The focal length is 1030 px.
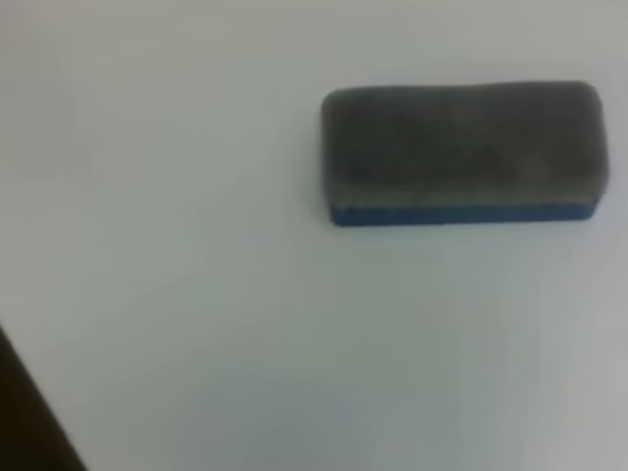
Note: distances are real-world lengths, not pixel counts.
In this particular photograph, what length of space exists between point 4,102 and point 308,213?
142mm

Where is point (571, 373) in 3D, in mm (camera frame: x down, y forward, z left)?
(50, 371, -93)

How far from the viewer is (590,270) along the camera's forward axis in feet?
1.287

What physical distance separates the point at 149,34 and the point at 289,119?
0.078 meters

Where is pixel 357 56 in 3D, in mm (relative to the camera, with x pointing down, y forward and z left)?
(-76, 453, -19)

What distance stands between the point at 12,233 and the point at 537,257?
8.13 inches

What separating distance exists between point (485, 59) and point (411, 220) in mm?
89

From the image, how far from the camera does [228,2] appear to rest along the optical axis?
1.551ft

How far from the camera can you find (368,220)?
1.324ft

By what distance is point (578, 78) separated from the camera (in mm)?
438

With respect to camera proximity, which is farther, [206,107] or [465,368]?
[206,107]

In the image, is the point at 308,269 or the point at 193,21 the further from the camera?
the point at 193,21

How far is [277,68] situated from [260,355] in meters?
0.135

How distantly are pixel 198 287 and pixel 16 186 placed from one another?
0.091 metres

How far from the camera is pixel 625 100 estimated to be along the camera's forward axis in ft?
1.418

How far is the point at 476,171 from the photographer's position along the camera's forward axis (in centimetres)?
38.8

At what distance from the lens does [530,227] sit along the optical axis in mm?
403

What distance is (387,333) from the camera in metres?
0.384

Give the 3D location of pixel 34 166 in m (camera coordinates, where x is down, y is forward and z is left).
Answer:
(-0.028, 0.434, 0.114)

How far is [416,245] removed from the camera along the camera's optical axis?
15.83 inches

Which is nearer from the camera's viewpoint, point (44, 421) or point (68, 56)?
point (44, 421)
